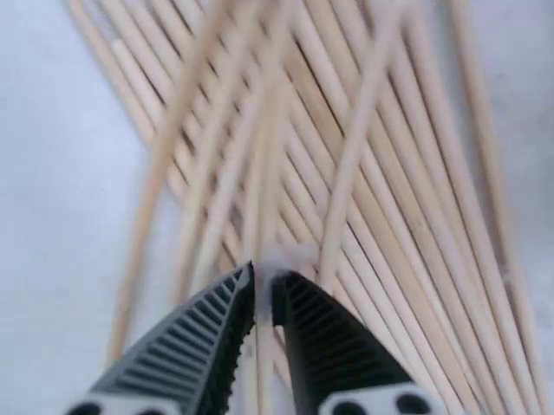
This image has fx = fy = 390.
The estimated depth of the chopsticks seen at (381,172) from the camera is 11.8 cm.
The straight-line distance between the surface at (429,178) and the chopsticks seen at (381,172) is 1.4 cm.
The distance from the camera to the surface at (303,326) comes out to 10.1 cm.
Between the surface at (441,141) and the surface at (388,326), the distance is 6.3 cm.
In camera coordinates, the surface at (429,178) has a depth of 11.7 cm.
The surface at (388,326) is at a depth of 13.4 cm.
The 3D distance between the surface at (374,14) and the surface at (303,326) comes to 8.2 cm.
